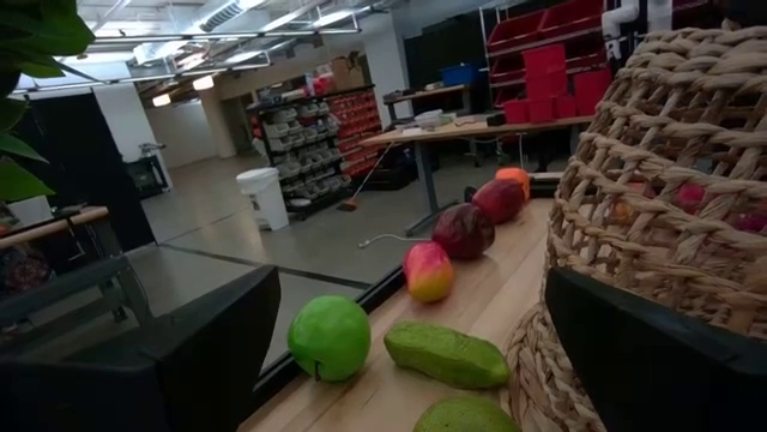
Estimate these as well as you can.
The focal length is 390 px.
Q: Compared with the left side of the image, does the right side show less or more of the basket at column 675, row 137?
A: more
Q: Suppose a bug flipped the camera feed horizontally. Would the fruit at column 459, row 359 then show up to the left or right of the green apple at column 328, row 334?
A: left
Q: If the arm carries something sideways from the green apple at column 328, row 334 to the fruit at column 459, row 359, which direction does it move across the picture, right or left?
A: right
